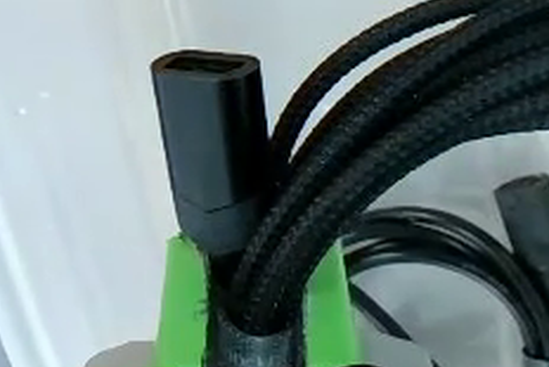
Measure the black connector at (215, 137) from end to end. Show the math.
True span ≈ 3.2 cm
Edges: (203, 52), (231, 252)
Apparent span = √((231 − 203)² + (252 − 52)²) = 202 px
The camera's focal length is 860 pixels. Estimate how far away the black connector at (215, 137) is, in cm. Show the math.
Distance from the camera = focal length × true span ÷ apparent span = 860 × 3.2 ÷ 202 = 13.6 cm
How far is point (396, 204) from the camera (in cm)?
35.0
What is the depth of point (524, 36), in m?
0.130
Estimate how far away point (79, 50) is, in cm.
33.1
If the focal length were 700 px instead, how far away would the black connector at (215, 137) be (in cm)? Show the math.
Distance from the camera = focal length × true span ÷ apparent span = 700 × 3.2 ÷ 202 = 11.1 cm
